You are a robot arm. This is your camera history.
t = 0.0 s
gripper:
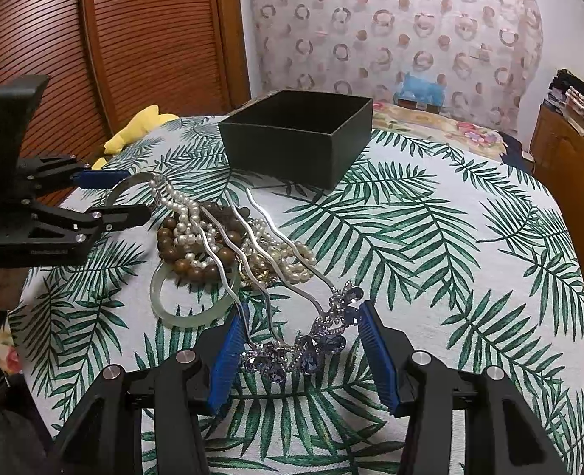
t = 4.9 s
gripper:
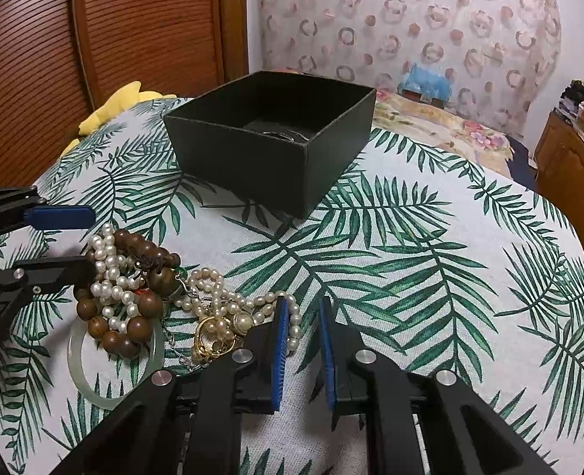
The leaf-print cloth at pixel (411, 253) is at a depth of 150 mm.
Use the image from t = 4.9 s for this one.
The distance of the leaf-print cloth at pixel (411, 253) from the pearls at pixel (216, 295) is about 117 mm.
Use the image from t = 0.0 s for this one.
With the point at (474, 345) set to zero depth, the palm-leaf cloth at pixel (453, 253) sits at 51 mm.
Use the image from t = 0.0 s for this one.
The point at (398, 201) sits 219 mm from the camera.
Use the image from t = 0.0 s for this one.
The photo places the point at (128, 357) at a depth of 139 mm.
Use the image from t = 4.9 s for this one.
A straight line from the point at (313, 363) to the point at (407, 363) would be 46 mm long.
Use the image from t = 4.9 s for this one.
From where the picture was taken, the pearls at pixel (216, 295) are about 131 mm away.
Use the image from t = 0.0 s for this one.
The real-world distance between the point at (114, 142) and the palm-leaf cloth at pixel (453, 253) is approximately 814 mm.
